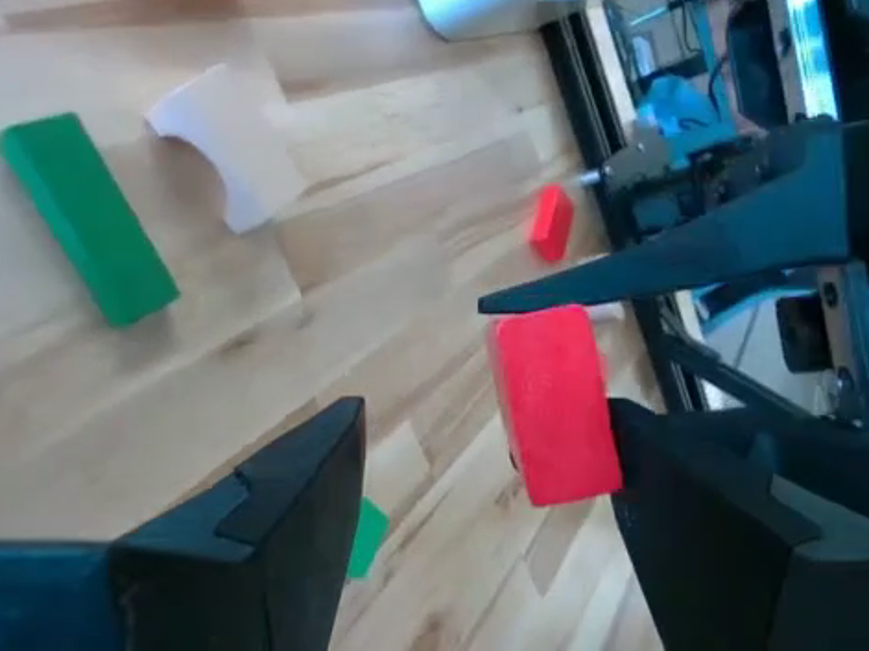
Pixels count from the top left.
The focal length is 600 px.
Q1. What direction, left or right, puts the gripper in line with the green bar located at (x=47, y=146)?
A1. left

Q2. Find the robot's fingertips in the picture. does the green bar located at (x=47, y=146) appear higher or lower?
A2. higher

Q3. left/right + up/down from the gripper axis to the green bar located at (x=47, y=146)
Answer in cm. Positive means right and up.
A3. -14.6, 4.3

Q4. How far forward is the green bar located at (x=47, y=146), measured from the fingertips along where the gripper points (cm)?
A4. 11.7

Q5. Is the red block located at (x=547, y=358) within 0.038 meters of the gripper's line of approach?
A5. yes

